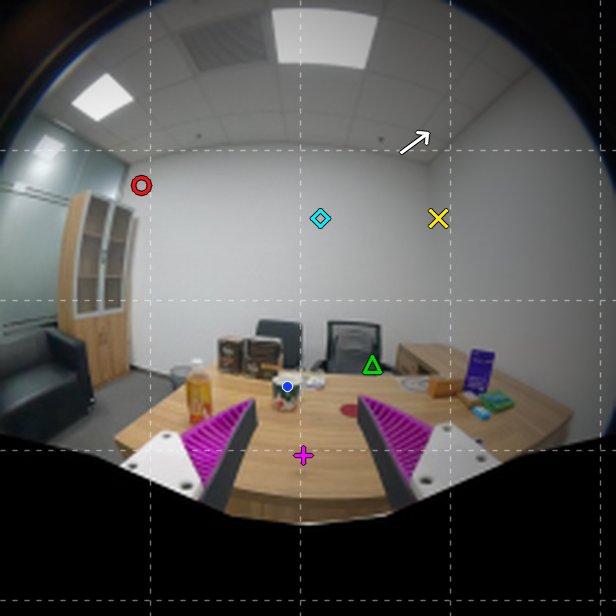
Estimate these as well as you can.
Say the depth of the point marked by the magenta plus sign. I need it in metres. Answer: 0.48 m.
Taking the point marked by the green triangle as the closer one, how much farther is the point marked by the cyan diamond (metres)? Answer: 0.43 m.
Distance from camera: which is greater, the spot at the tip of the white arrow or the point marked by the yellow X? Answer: The point marked by the yellow X.
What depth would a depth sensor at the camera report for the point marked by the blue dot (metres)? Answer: 0.68 m.
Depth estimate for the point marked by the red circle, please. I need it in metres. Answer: 1.97 m.
